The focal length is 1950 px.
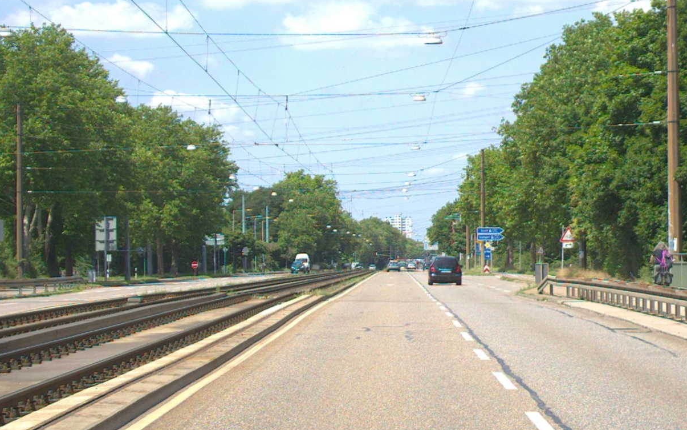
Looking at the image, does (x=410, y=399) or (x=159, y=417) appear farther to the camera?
(x=410, y=399)

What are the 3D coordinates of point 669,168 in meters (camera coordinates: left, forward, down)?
(-12.82, 76.54, -1.82)

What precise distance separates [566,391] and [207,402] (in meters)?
4.20

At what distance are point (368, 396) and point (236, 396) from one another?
4.26ft

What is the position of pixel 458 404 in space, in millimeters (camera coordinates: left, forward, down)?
(-1090, 18478, 1778)

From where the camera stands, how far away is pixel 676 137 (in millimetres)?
73944

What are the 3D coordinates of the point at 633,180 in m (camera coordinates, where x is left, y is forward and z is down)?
(-11.24, 75.62, -1.32)

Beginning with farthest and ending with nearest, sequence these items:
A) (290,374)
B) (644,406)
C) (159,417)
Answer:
1. (290,374)
2. (644,406)
3. (159,417)

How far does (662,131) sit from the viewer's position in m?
78.0

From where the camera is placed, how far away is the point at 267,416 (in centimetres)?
1700

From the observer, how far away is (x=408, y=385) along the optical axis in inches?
810

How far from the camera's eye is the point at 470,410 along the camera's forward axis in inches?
697

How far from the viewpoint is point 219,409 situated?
58.1ft

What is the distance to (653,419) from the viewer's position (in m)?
17.0

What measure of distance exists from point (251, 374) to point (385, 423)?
6347 millimetres

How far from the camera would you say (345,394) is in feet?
64.2

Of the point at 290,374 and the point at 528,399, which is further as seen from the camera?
the point at 290,374

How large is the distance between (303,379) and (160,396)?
4.25 m

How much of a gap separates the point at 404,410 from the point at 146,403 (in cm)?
243

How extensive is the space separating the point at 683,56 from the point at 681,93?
3865mm

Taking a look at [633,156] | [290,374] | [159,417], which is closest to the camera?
[159,417]

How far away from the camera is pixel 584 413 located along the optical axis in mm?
17466

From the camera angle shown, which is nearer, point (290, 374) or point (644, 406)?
point (644, 406)
